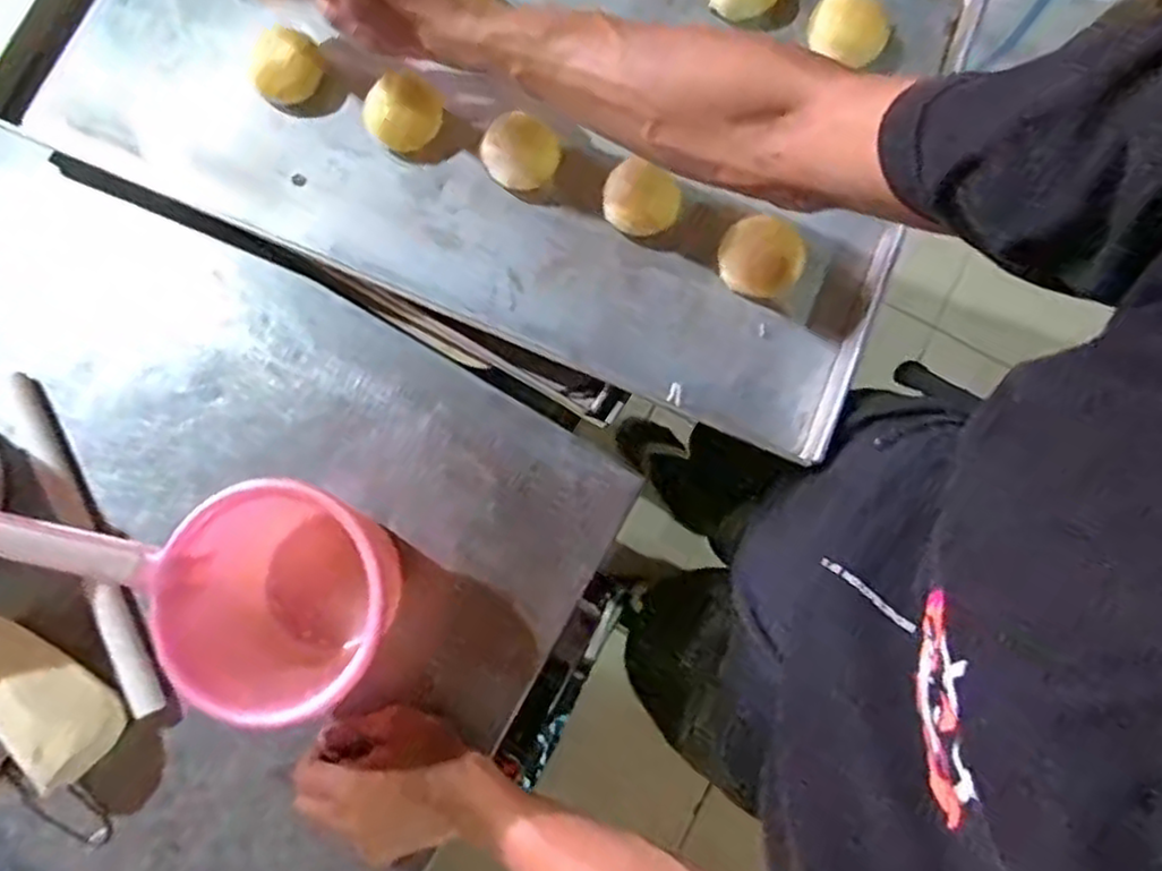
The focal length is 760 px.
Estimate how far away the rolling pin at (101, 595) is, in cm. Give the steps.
Opposite edges: (21, 372), (155, 719)
True size ≈ 28.6 cm
Apparent size = sqrt((155 - 21)^2 + (719 - 372)^2) = 372 px
Depth = focal length * true size / apparent size = 760 * 28.6 / 372 = 58.4 cm
